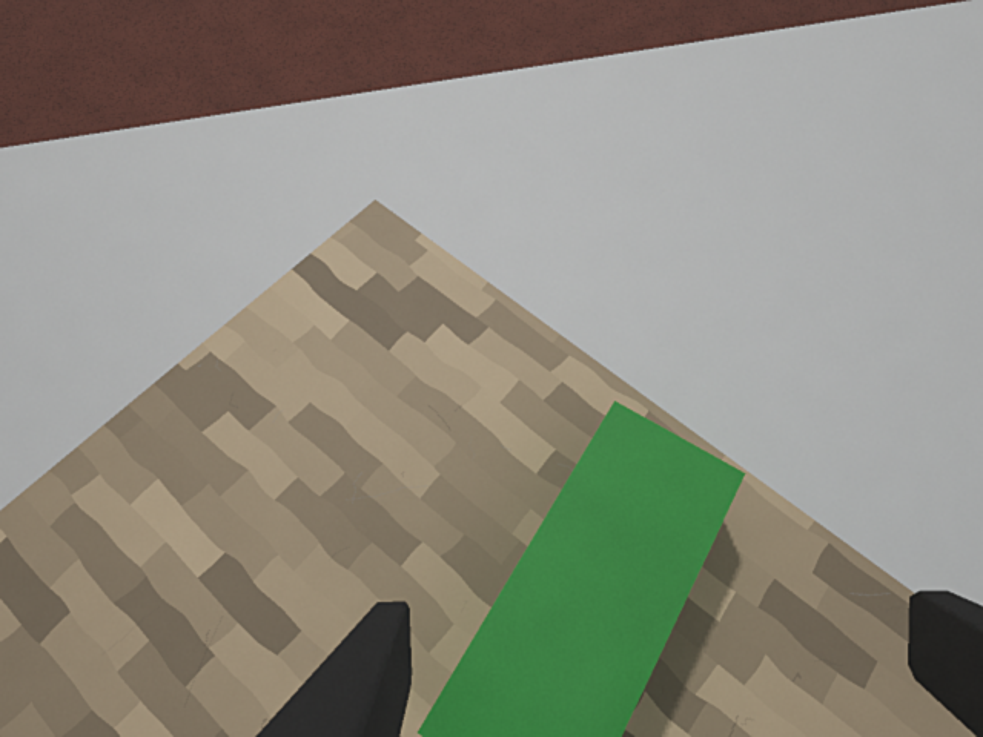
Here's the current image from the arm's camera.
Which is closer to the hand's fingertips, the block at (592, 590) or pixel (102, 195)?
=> block at (592, 590)
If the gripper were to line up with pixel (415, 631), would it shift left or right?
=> left
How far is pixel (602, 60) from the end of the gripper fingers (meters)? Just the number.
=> 0.285
